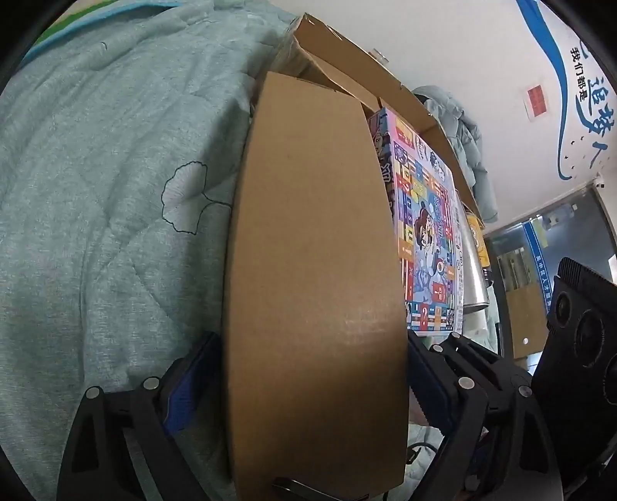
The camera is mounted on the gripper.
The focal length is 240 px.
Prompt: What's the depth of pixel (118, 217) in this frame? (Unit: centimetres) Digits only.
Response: 9

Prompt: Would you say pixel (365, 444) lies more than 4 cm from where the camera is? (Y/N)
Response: Y

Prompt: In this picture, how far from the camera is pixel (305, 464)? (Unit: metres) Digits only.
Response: 0.07

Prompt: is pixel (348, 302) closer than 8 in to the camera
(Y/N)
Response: Y

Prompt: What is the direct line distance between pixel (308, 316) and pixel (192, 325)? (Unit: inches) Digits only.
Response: 2

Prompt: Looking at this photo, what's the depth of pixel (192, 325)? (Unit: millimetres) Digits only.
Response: 102

